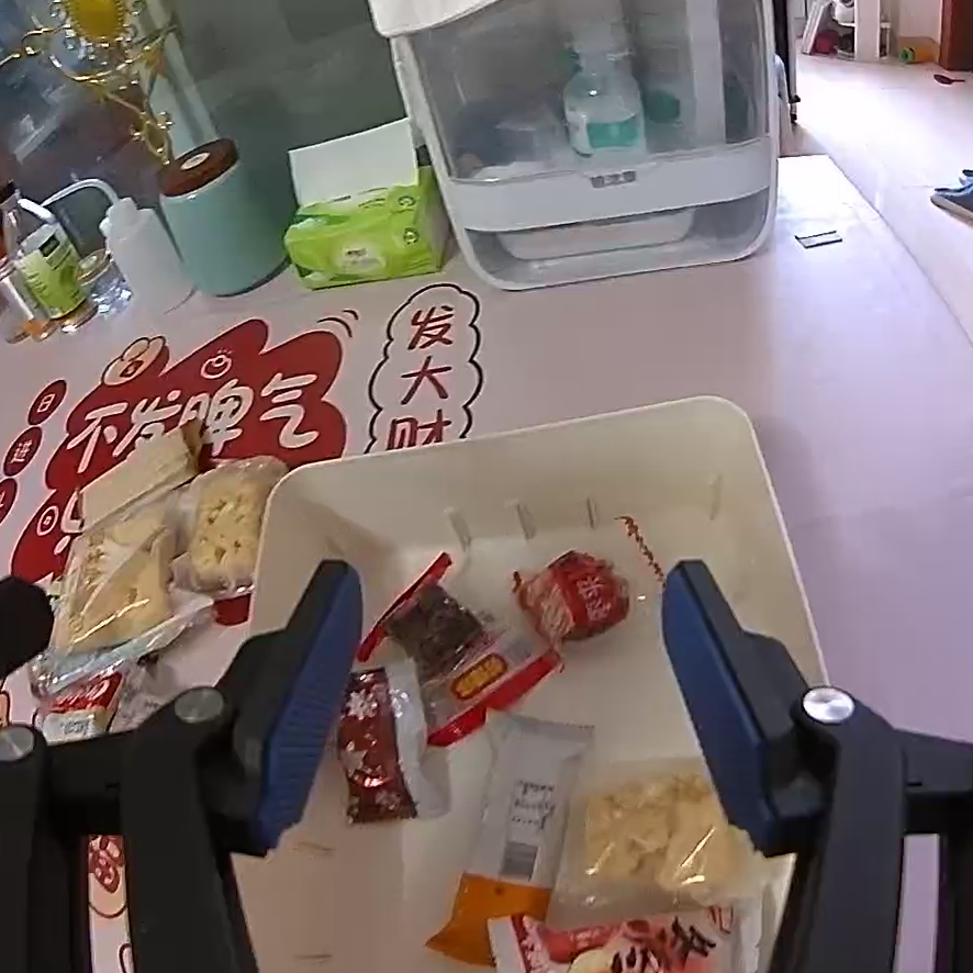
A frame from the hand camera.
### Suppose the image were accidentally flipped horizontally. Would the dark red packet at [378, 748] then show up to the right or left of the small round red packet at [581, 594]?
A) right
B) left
A)

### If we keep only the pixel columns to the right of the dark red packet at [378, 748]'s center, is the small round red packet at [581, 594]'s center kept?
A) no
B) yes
B)

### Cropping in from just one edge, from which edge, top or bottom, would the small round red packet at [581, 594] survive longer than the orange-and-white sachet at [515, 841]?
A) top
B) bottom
B)

